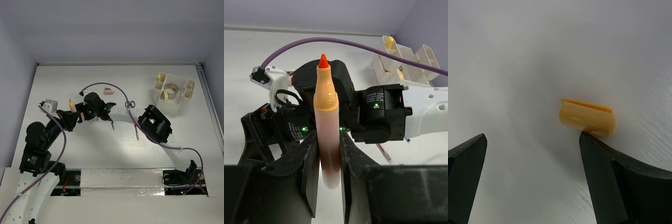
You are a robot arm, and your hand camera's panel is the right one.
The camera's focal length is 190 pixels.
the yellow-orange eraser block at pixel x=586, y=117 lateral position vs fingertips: 4.0 centimetres right
